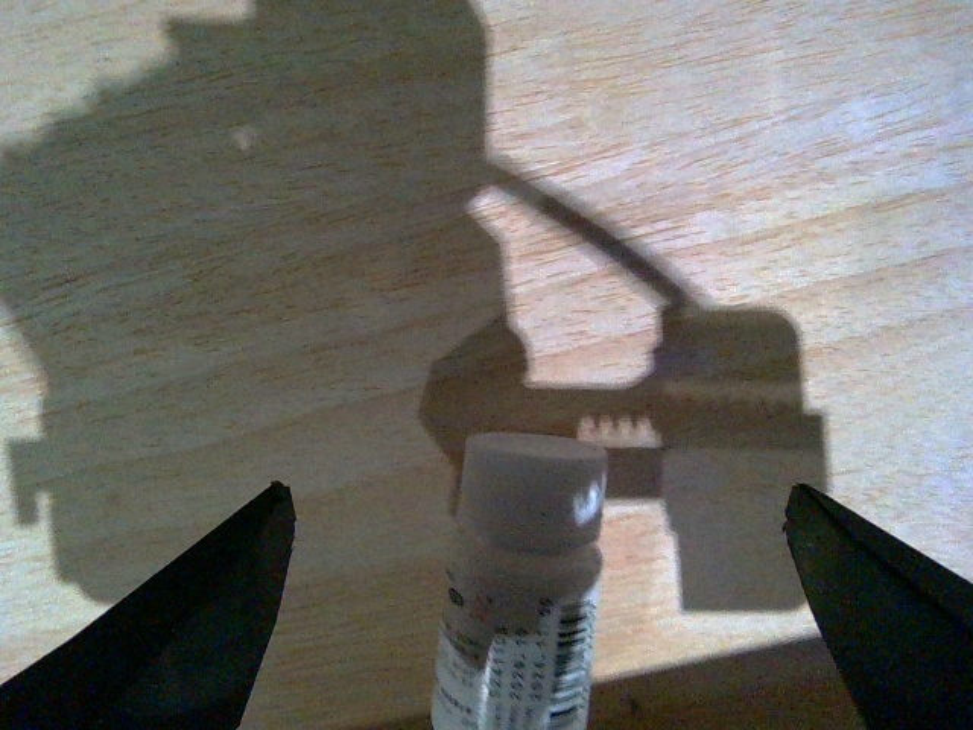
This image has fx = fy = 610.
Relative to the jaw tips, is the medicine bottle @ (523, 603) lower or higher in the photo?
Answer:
Lower.
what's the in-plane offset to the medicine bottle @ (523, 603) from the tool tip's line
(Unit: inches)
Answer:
0.1 inches to the left, then 0.5 inches down.
